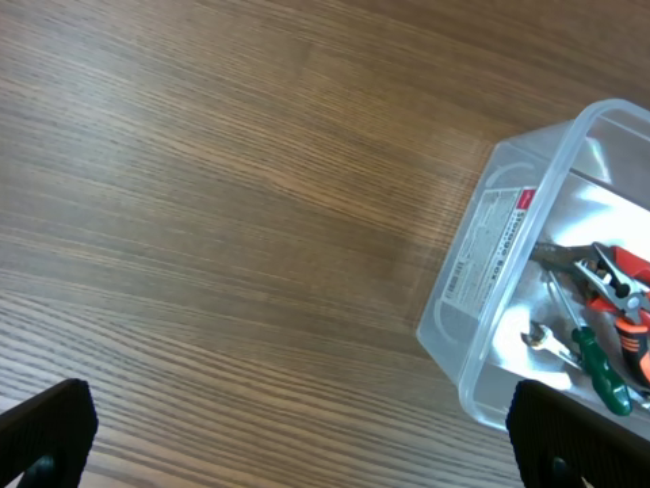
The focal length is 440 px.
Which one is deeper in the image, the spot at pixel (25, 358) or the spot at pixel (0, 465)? spot at pixel (25, 358)
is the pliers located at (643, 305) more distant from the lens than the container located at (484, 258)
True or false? true
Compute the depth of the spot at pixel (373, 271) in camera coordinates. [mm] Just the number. 322
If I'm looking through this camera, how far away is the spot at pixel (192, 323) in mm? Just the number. 304
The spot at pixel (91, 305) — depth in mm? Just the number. 290
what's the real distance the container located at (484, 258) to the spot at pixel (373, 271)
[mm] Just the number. 81
